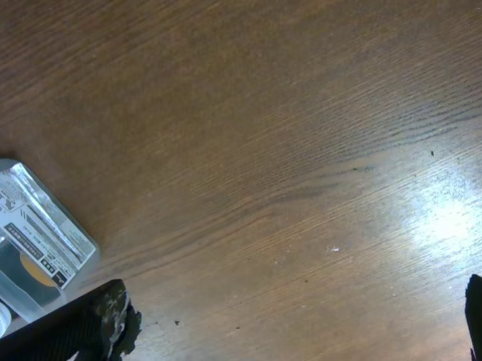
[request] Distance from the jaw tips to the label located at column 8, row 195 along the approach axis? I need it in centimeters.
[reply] 13.0
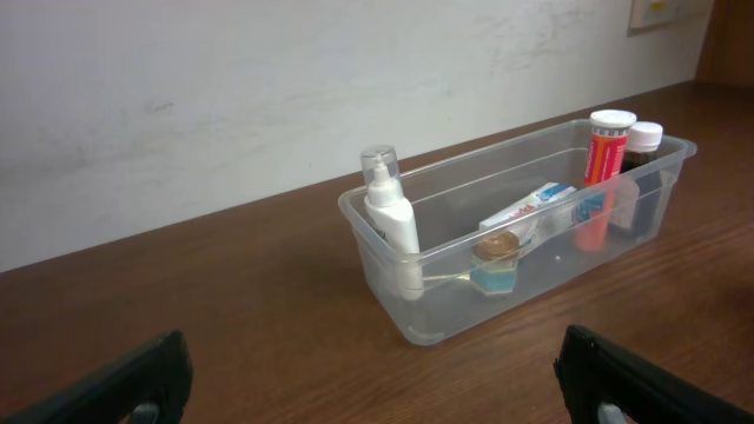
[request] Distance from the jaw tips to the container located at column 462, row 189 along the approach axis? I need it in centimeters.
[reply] 31.1
